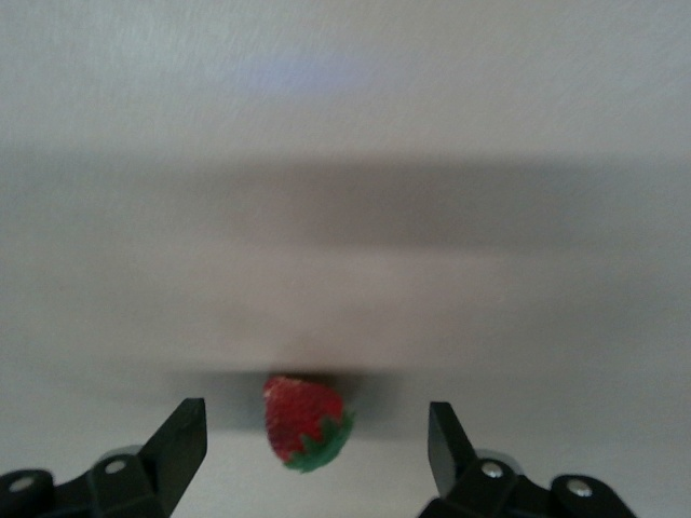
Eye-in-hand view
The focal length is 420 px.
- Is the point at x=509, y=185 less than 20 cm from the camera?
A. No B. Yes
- B
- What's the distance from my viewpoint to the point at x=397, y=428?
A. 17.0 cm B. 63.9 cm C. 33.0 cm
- A
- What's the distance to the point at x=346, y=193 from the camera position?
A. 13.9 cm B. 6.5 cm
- A
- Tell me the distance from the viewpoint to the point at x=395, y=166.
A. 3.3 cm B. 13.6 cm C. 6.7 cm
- B
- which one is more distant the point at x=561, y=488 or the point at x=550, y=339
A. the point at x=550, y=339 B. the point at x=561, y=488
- A
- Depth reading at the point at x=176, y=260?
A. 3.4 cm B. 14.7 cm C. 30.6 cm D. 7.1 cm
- B
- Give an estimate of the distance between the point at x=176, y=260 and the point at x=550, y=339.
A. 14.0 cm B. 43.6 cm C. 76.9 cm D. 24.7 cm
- A
